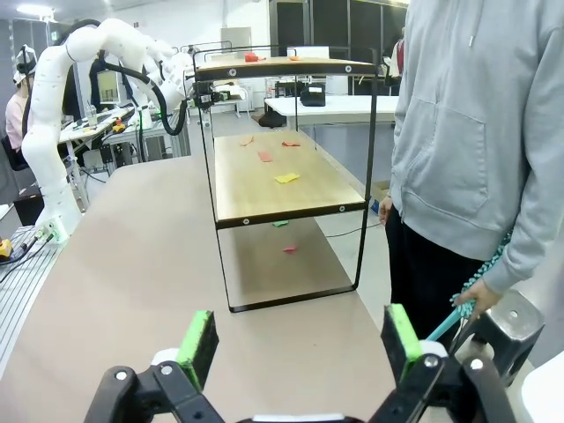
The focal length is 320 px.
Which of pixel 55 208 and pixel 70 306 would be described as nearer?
pixel 70 306

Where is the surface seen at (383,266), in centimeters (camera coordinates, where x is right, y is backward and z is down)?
(62.0, -182.7, 28.5)

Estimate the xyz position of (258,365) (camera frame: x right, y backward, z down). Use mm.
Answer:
(-28, -383, 190)

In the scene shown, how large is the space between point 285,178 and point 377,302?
1.27m

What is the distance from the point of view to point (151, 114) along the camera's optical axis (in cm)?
238.8

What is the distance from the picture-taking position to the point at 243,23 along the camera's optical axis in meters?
3.88

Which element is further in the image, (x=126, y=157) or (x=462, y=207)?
(x=126, y=157)

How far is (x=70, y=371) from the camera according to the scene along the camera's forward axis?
1.155 feet

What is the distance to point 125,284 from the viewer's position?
52.5 cm

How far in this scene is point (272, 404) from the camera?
33.1 cm

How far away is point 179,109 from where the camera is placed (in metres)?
1.03

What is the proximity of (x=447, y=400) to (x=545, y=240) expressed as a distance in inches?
20.90

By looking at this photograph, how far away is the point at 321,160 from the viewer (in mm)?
559

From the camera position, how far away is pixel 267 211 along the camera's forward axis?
0.41 m

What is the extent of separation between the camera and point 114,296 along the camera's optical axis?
497 millimetres

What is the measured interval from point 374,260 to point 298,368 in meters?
1.61

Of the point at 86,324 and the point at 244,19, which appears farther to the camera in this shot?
the point at 244,19

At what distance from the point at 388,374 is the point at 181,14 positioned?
4.95m

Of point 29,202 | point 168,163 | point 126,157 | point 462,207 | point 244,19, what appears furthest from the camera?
point 244,19

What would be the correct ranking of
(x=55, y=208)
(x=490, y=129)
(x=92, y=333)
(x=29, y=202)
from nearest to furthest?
(x=92, y=333) → (x=490, y=129) → (x=55, y=208) → (x=29, y=202)

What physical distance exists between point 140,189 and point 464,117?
2.819ft

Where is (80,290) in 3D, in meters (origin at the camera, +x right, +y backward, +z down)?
(-0.375, -0.506, 0.134)

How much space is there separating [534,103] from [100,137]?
2.59 meters
